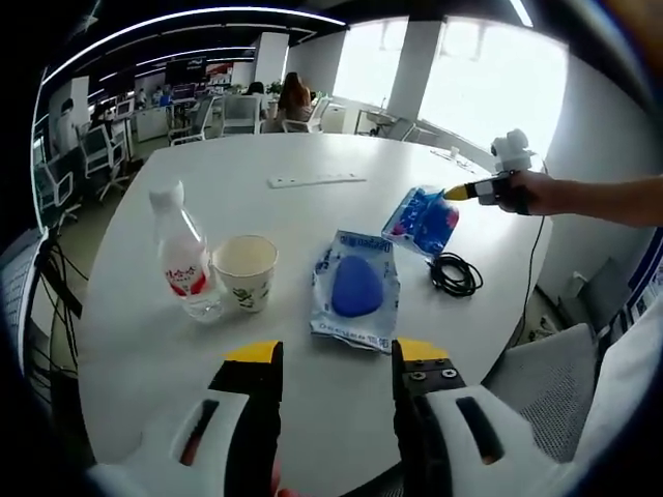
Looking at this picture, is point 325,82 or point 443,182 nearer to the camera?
point 443,182

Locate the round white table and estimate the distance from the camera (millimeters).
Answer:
[300, 383], 200 millimeters

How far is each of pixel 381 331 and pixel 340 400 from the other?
0.337 feet

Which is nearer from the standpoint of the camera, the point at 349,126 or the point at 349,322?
the point at 349,322

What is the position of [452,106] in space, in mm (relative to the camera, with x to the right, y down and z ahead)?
(1456, -1792, 2071)

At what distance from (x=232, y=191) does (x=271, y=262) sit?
0.326 metres

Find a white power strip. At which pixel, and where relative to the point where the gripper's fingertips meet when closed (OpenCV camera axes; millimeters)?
[316,180], offset (-55, -229, 445)

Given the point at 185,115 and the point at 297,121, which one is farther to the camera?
the point at 185,115

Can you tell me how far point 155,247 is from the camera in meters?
0.290

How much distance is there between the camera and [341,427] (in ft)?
0.552

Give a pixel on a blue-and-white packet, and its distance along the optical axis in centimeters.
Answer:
(355, 290), 30.1 centimeters

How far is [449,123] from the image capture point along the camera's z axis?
2222mm

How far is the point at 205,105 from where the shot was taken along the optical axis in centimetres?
138.9

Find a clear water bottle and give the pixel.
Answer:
(181,259)

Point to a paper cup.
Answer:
(246, 271)

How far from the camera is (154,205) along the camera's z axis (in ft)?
0.417

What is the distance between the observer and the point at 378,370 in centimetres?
22.6

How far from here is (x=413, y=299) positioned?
0.318 m

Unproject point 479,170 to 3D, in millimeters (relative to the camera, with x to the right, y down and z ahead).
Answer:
(1117, -606, 1387)

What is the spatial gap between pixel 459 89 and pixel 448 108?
32.7cm

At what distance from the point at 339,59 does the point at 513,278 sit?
4.941 m

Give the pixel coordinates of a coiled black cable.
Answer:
(454,275)

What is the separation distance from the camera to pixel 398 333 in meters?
0.268
